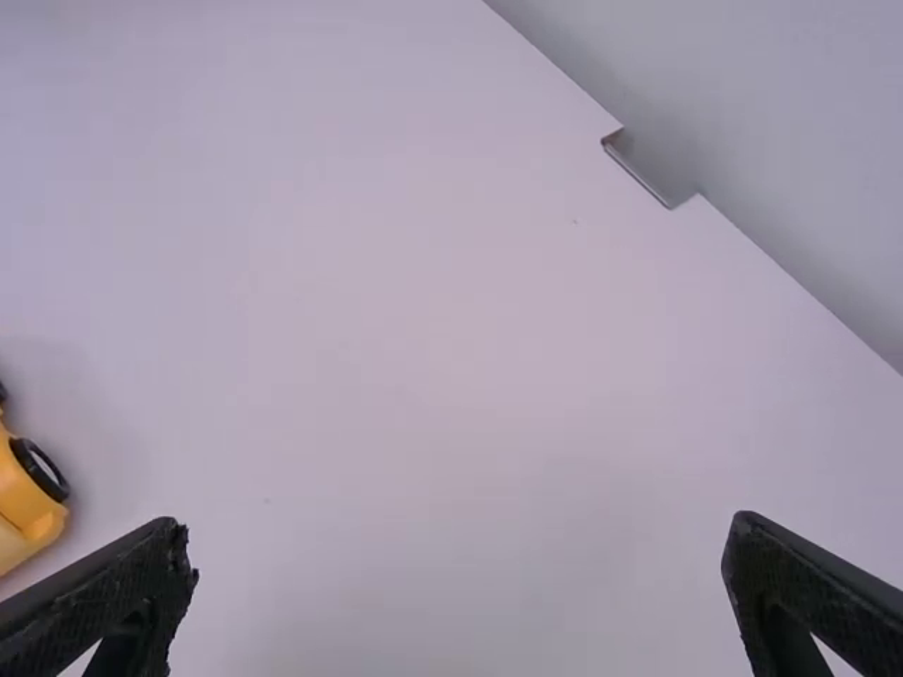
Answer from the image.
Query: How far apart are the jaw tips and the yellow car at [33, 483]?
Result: Distance is 0.171 m.
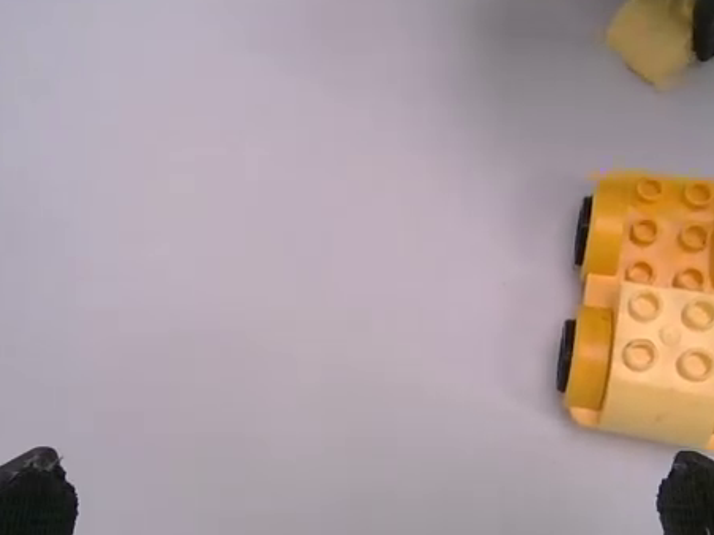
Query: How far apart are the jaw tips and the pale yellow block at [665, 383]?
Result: Distance is 0.135 m.
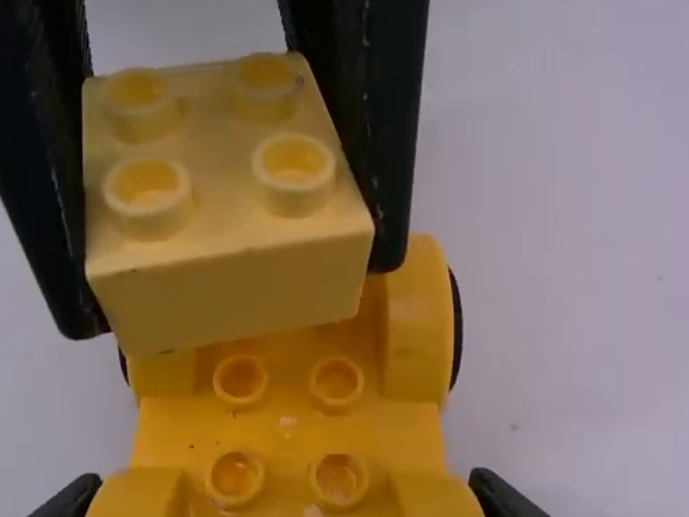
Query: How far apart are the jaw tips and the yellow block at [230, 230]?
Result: Distance is 0.055 m.
